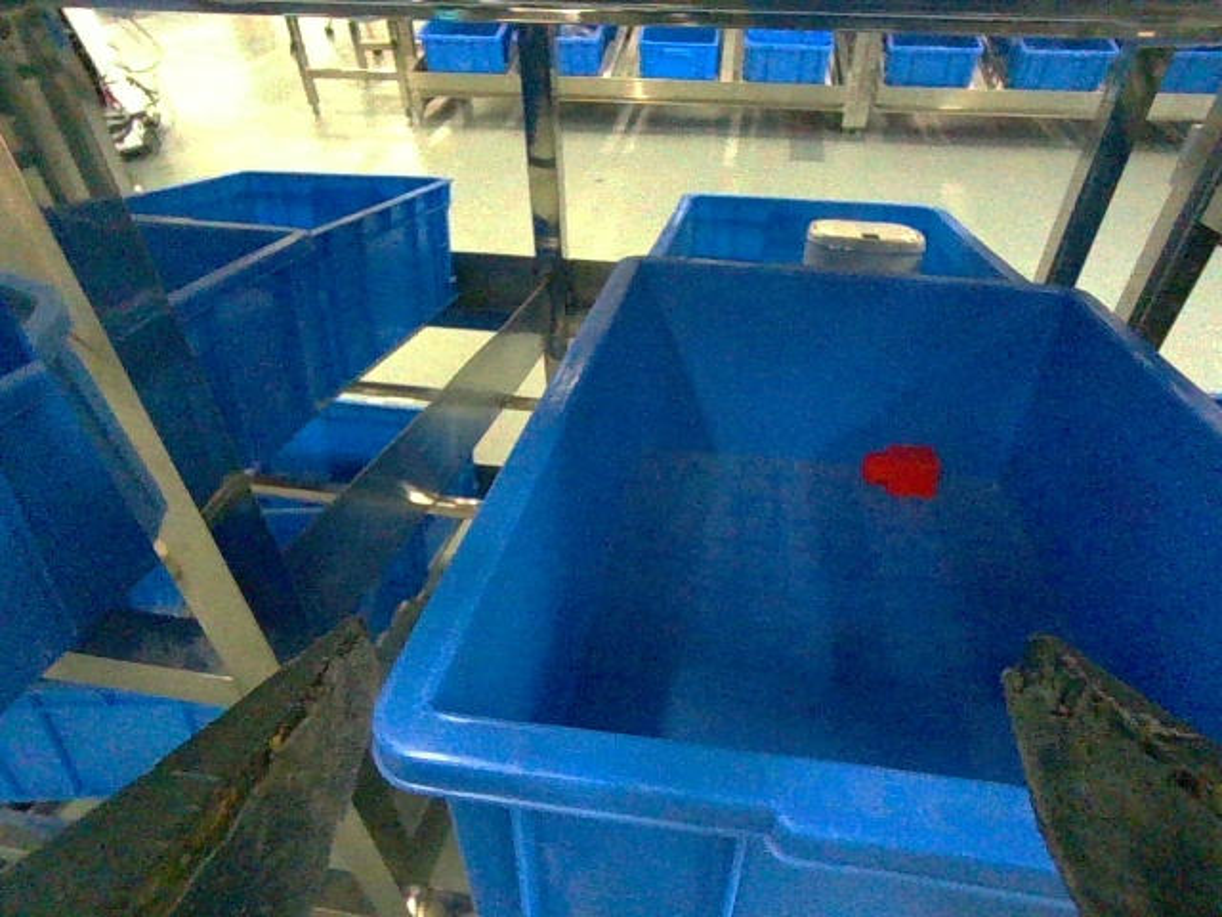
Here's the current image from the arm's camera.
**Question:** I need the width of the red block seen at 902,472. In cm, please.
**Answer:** 4.3 centimetres

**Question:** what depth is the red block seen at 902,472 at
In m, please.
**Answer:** 0.633 metres

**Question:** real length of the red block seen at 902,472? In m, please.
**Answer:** 0.062 metres

